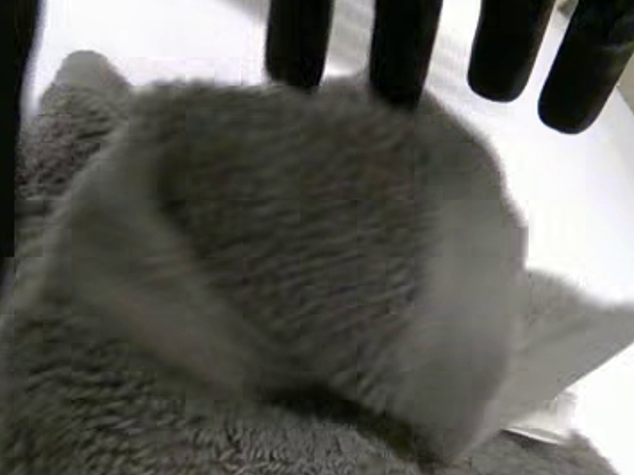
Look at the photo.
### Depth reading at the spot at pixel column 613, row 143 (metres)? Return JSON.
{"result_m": 0.639}

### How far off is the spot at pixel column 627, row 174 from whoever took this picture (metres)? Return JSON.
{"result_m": 0.616}

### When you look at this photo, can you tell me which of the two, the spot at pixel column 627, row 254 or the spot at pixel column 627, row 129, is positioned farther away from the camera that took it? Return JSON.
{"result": "spot at pixel column 627, row 129"}

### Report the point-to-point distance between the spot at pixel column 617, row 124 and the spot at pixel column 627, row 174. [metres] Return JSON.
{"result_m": 0.096}

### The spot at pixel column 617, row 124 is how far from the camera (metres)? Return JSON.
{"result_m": 0.692}

